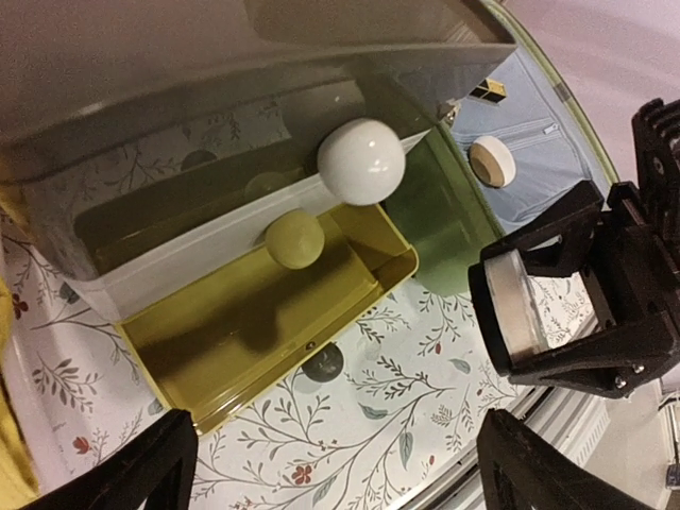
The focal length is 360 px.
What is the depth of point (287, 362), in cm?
23.0
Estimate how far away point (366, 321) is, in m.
0.30
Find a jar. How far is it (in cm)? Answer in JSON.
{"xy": [508, 308], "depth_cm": 14.8}
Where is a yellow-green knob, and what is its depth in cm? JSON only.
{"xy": [294, 239], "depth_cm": 16.5}
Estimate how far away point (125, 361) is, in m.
0.21
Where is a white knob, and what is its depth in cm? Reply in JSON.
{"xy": [361, 159], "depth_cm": 10.6}
